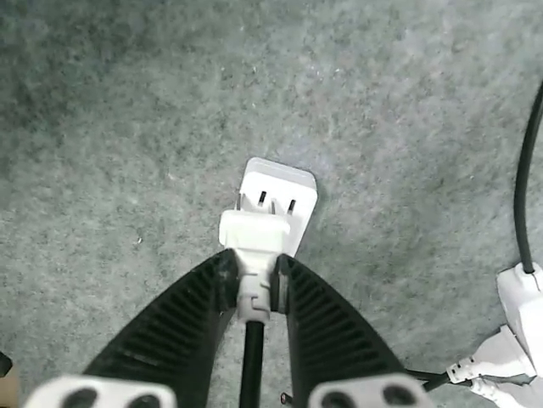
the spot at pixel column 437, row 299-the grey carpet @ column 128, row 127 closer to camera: grey carpet @ column 128, row 127
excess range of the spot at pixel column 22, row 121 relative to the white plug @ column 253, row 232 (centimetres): 2.1
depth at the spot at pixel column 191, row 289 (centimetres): 10.7
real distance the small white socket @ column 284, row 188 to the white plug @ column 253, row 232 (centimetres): 2.7
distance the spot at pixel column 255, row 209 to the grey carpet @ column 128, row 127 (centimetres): 6.2
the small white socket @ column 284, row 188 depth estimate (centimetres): 15.1
